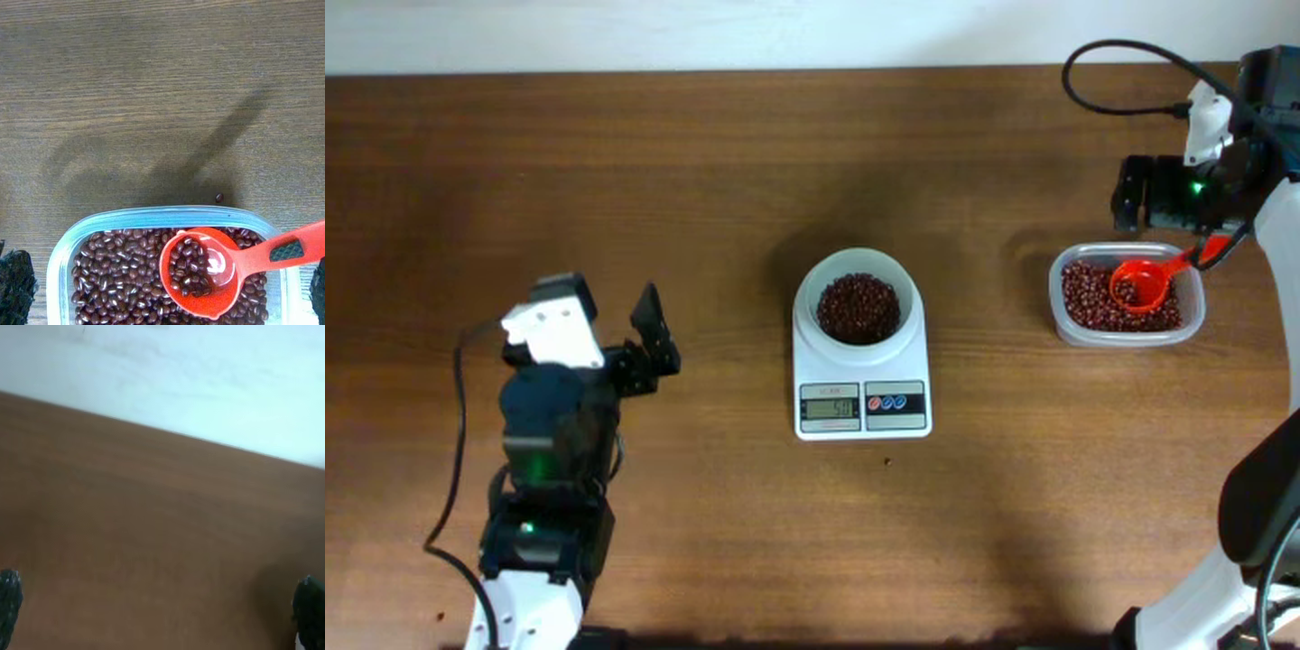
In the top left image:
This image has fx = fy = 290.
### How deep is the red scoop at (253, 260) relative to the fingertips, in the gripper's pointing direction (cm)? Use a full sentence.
The axial distance from the jaws to the red scoop at (253, 260) is 6.0cm.

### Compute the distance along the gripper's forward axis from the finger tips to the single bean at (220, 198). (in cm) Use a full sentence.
To be level with the single bean at (220, 198), the gripper must still advance 14.6cm.

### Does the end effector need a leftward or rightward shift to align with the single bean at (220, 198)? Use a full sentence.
To bring the tool in line with the single bean at (220, 198), nudge it right.

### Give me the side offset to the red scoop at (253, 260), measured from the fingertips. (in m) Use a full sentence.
In the left-right direction, the red scoop at (253, 260) is displaced from the claw by 0.044m to the right.

